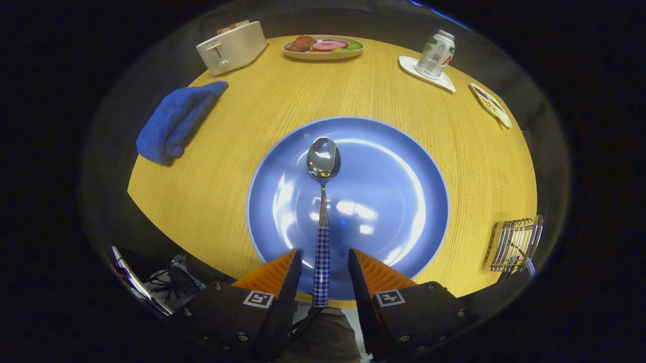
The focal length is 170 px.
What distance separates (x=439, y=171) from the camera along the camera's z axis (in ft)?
0.479

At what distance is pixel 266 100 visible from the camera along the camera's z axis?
0.212 meters

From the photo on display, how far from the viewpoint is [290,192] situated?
0.527ft

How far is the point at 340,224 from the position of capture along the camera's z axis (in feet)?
0.524

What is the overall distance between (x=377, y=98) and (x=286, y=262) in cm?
27.2

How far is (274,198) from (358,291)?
11.9 centimetres

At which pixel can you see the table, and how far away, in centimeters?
(227, 151), 18.8 centimeters

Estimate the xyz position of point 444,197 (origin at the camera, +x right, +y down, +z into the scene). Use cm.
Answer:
(12.6, 1.1, 14.4)

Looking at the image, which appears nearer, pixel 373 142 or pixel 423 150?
pixel 423 150

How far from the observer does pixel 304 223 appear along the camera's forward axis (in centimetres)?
15.7

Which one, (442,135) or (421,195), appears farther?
(442,135)

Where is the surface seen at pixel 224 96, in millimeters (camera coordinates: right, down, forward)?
(-196, -202, 221)

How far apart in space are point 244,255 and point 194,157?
180 mm

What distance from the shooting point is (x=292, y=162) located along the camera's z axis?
0.162 m

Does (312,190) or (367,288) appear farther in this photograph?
(312,190)

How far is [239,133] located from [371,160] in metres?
0.179

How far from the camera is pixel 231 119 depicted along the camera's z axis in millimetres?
203

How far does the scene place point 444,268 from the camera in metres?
0.155
